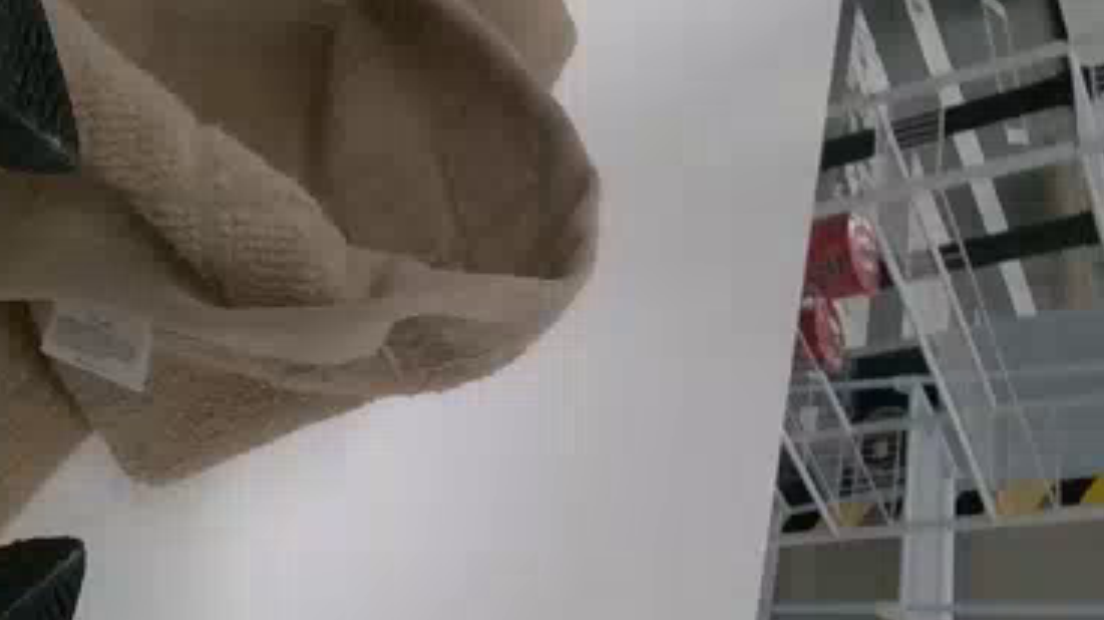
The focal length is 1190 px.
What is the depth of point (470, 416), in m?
0.424
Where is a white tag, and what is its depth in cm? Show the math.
Location: (100, 341)
Edges: (51, 320), (149, 360)
Apparent size = √((149 − 51)² + (360 − 320)²) = 106 px
Actual size ≈ 2.3 cm
Distance = focal length × actual size / apparent size = 1190 × 2.3 / 106 = 25.8 cm
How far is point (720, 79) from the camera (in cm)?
70.9
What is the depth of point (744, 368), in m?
0.652
